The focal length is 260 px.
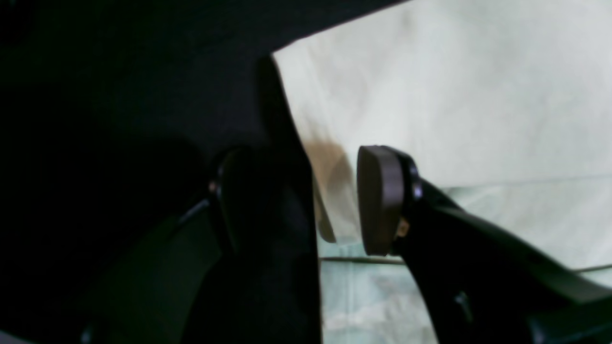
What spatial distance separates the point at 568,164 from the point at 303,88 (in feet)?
0.49

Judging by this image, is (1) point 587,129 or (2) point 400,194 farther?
(1) point 587,129

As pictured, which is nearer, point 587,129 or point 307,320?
point 587,129

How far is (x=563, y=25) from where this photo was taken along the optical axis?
0.404 feet

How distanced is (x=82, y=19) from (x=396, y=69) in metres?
0.22

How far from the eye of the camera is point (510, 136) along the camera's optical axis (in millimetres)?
139

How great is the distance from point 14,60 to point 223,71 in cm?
18.6

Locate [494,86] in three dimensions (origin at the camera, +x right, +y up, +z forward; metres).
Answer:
(0.097, 0.047, 0.136)

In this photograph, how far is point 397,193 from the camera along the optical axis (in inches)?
3.07

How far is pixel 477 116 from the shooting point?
14.1 cm

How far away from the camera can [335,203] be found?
16.1 cm

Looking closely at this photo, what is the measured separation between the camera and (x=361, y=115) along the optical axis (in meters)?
0.15

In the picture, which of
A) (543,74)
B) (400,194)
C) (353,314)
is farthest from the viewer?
(353,314)

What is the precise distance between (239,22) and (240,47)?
0.049ft

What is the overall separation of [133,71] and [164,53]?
0.03 metres

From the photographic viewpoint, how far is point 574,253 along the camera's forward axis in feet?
0.46

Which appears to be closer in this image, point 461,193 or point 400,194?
point 400,194

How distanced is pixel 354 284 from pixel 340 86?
4.82 inches

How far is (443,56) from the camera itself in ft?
0.45

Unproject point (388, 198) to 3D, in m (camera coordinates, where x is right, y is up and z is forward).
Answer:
(0.023, -0.007, 0.078)

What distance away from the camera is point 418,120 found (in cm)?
14.7

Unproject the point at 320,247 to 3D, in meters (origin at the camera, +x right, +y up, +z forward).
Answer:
(0.006, -0.048, 0.172)

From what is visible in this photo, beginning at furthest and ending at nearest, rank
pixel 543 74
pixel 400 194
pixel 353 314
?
1. pixel 353 314
2. pixel 543 74
3. pixel 400 194
